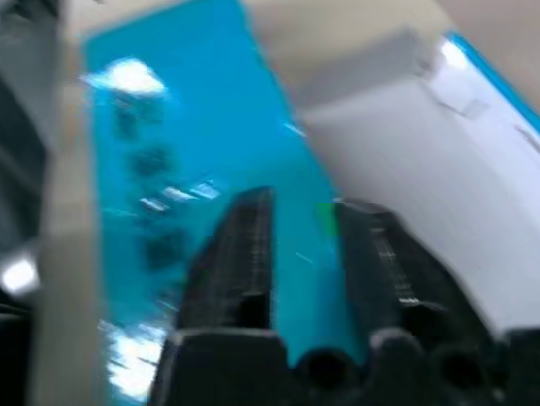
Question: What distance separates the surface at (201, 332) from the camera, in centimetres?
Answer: 6.3 centimetres.

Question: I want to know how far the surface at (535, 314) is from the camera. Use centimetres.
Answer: 20.6 centimetres.

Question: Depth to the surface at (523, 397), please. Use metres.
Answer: 0.052 metres.

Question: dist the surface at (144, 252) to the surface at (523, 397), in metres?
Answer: 0.124 metres.

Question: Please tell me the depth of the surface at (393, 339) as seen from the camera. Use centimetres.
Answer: 6.1 centimetres.

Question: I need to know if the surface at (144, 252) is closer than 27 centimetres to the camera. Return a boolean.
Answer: True

